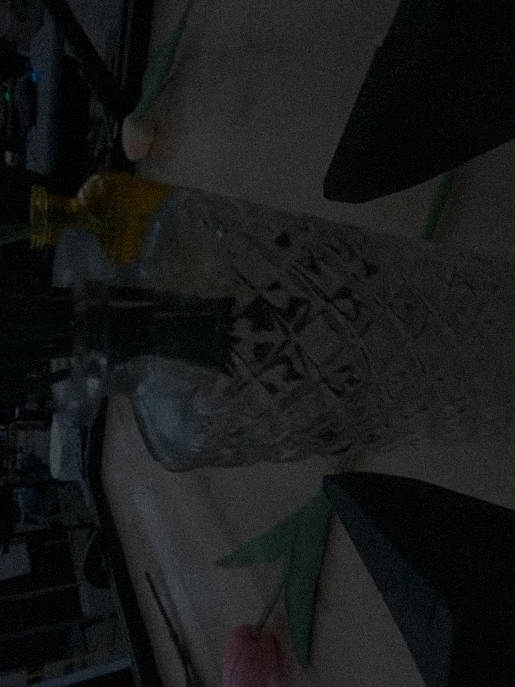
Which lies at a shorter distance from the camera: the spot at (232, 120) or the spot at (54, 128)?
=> The spot at (232, 120).
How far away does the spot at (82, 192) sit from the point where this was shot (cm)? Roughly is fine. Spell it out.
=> Twenty-six centimetres.
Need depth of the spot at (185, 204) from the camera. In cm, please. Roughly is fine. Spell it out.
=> Nine centimetres.
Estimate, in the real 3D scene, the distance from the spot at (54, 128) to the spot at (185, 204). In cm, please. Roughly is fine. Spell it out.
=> Eighty-five centimetres.
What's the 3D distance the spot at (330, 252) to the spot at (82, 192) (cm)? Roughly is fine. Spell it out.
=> Twenty-two centimetres.
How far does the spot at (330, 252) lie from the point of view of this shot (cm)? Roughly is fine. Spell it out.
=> Nine centimetres.
